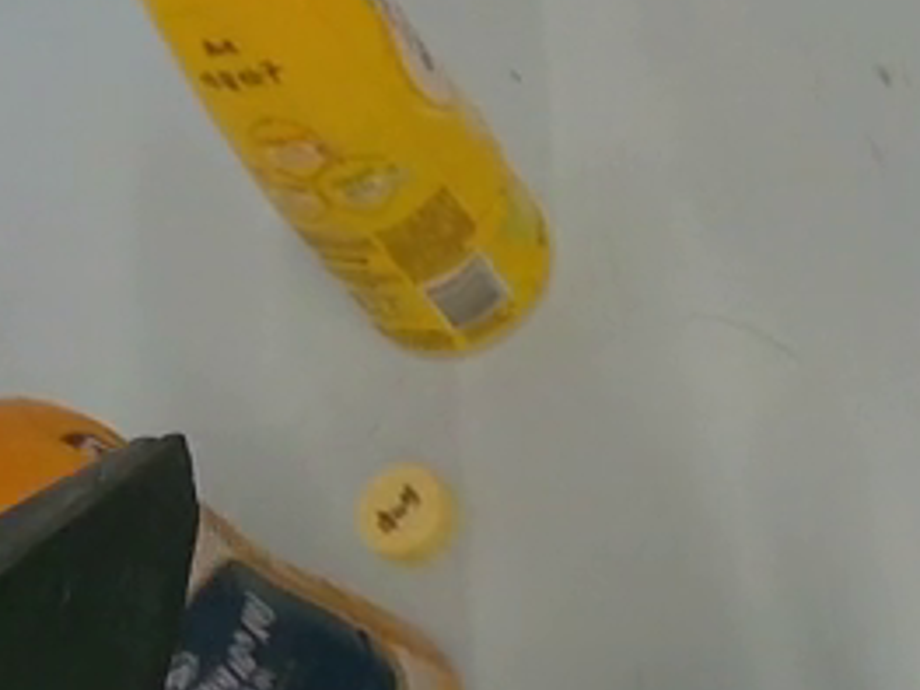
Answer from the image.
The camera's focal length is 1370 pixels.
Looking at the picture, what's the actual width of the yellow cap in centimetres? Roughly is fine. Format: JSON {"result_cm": 3}
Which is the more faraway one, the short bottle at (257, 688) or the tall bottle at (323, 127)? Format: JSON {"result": "tall bottle"}
